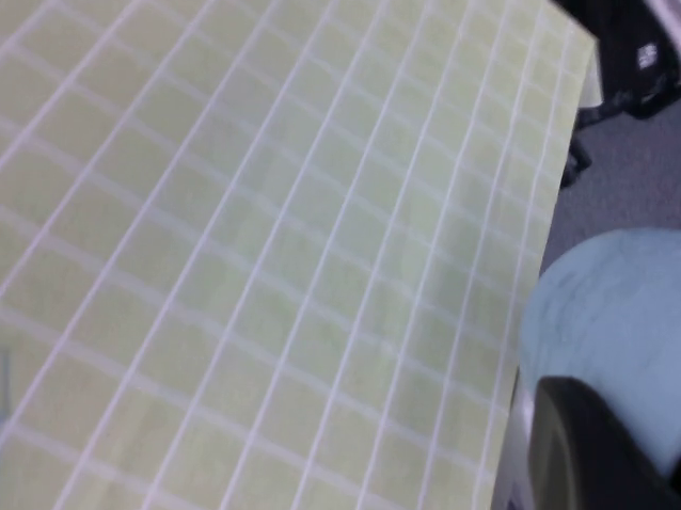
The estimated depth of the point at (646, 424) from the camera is 3.7 inches.
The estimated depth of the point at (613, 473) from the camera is 3.2 inches.
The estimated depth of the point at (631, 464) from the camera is 3.2 inches.
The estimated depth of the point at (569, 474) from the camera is 3.5 inches.
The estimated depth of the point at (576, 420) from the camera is 3.7 inches.
